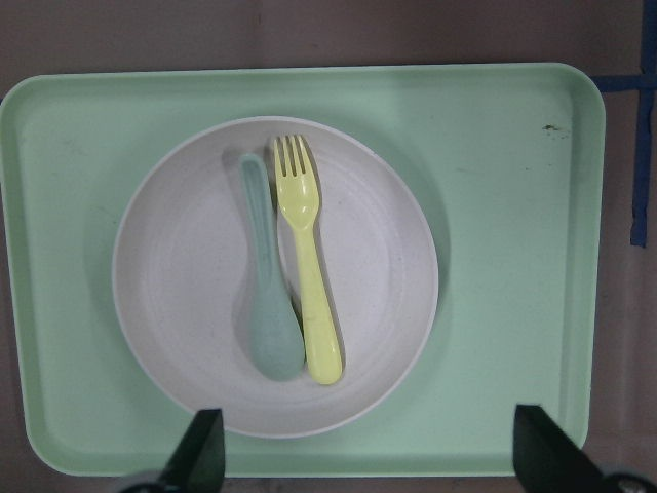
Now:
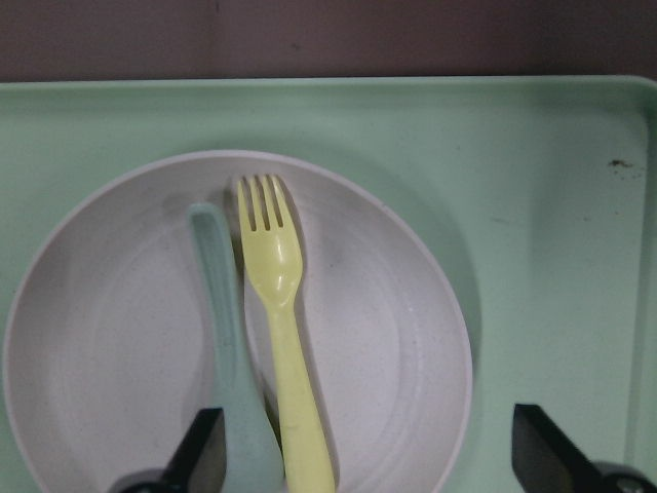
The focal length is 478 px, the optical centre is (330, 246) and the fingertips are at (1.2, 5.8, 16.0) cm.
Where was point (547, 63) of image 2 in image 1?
[499, 54]
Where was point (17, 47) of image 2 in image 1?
[117, 48]
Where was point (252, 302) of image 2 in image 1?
[282, 227]
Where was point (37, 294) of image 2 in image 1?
[135, 222]
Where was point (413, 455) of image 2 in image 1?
[399, 344]
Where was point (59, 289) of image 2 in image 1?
[148, 220]
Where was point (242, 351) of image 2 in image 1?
[276, 263]
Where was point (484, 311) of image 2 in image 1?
[452, 238]
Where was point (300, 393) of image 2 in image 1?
[316, 293]
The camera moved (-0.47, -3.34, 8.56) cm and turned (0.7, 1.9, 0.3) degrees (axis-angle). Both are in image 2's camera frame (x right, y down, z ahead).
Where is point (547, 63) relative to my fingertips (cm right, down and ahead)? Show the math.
Match in image 1: (499, 54)
Lens distortion: small
With the camera's turn undone = (499, 54) rotated by (-0.7, -1.9, -0.3) degrees = (480, 62)
Disparity in x = 480 - 547 = -67 px
Pixels from centre = 480 - 330 = 150 px
Depth = (focal length * move right - pixels from centre * move ahead) / disparity = (478 * (-0.47) - 150 * 8.56) / (-67) = (-224.66 - 1284) / (-67) = -1508.66 / (-67) = 22.5 cm
Right of the camera = (x - centre x) * depth / focal length = (547 - 330) * 22.5 / 478 = 10.2 cm
Down from the camera = (y - centre y) * depth / focal length = (63 - 246) * 22.5 / 478 = -8.6 cm
From the fingertips = (right, down, depth) - fingertips = (10.2, -8.6, 22.5) - (1.2, 5.8, 16.0) = (9.0, -14.4, 6.5) cm
Between the fingers? no
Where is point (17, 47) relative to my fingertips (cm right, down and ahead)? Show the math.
Match in image 1: (117, 48)
Lens distortion: small
With the camera's turn undone = (117, 48) rotated by (-0.7, -1.9, -0.3) degrees = (98, 53)
Disparity in x = 98 - 17 = 81 px
Pixels from centre = 98 - 330 = -232 px
Depth = (focal length * move right - pixels from centre * move ahead) / disparity = (478 * (-0.47) - (-232) * 8.56) / 81 = (-224.66 - (-1985.92)) / 81 = 1761.26 / 81 = 21.7 cm
Right of the camera = (x - centre x) * depth / focal length = (17 - 330) * 21.7 / 478 = -14.2 cm
Down from the camera = (y - centre y) * depth / focal length = (47 - 246) * 21.7 / 478 = -9.0 cm
From the fingertips = (right, down, depth) - fingertips = (-14.2, -9.0, 21.7) - (1.2, 5.8, 16.0) = (-15.4, -14.8, 5.7) cm
Between the fingers? no
